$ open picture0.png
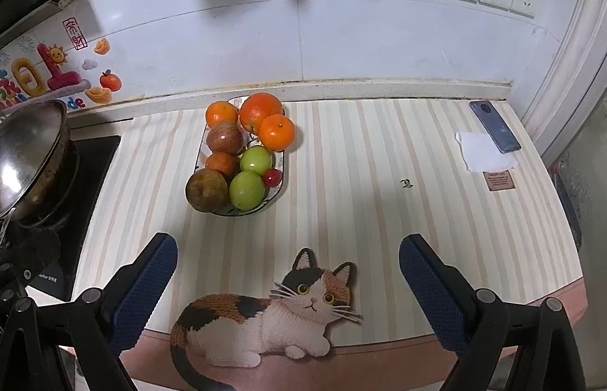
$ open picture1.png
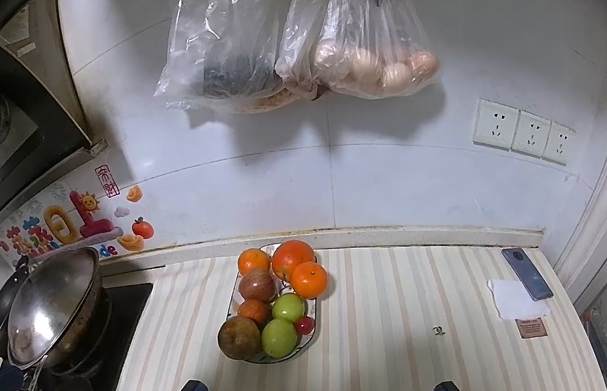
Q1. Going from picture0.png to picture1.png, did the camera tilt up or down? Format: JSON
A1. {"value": "up"}

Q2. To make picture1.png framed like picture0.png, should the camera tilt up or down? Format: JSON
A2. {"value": "down"}

